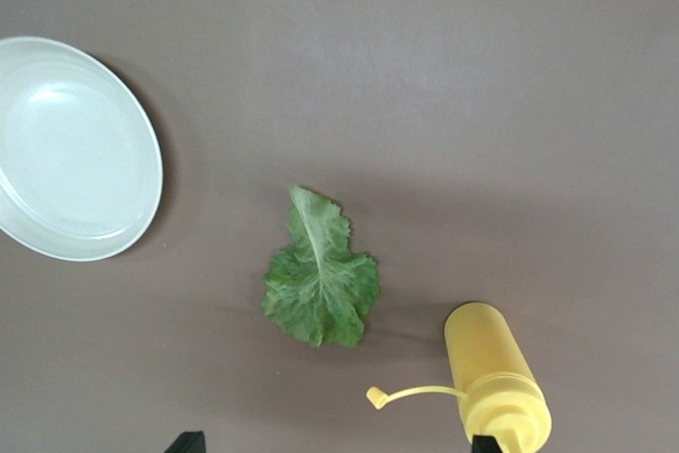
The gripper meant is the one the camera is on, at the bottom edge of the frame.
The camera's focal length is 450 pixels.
Would the gripper still be short of the lettuce leaf after advancing 600 mm in the direction it points? nope
Please say if the lettuce leaf is on the left or right of the tool. Hmm, left.
image from the wrist: is it up or down to get on the lettuce leaf Up in the wrist-cam view.
400 mm forward along the gripper axis — would that still leave it short of the mustard bottle? nope
I need to center on the mustard bottle. Shift left or right? It's right for the mustard bottle.
